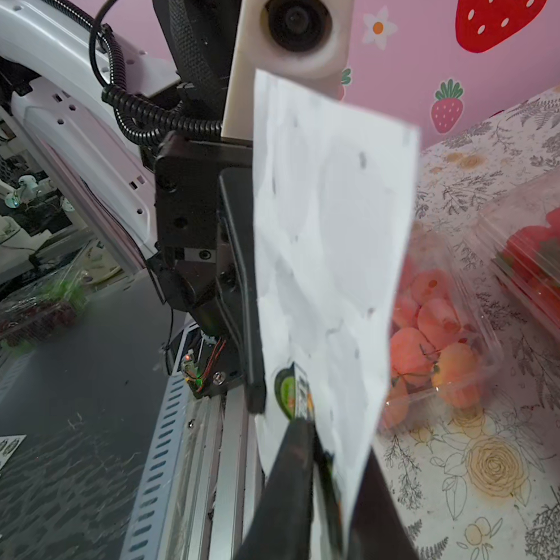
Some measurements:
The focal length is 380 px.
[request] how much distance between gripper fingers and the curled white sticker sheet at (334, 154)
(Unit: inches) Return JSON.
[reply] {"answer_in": 2.7}
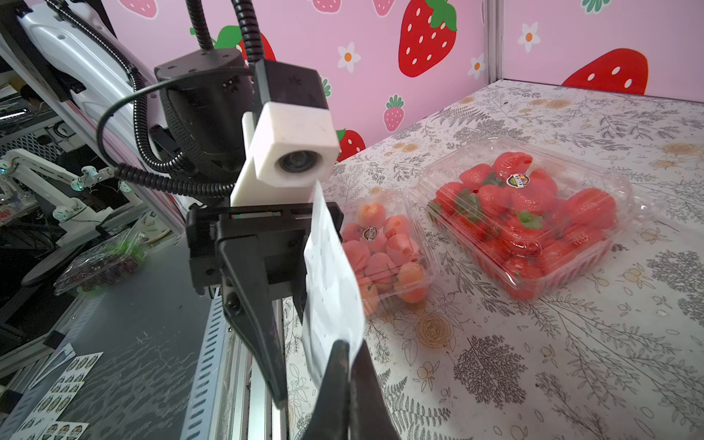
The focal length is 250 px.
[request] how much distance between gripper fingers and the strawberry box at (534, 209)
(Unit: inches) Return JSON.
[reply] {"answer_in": 11.0}
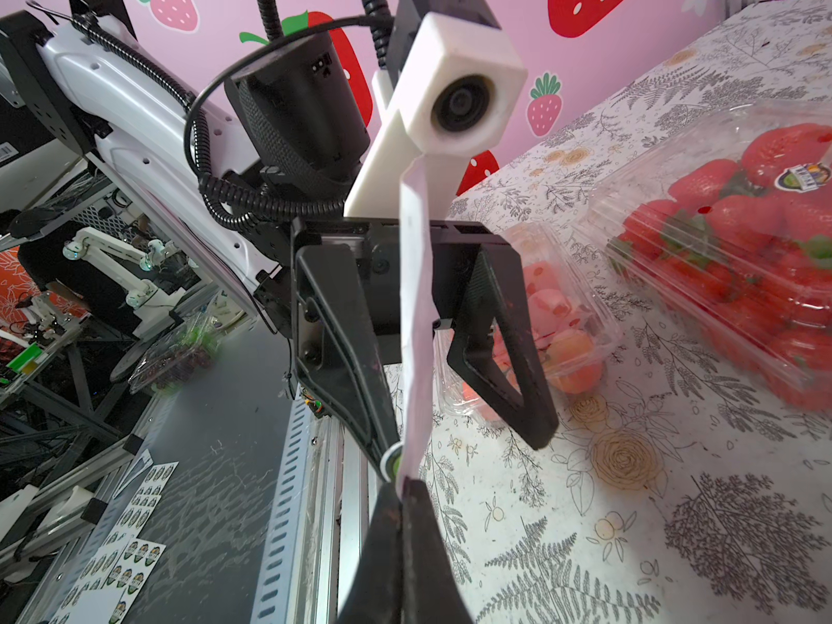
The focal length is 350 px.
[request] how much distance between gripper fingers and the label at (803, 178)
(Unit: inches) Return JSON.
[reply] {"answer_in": 10.8}
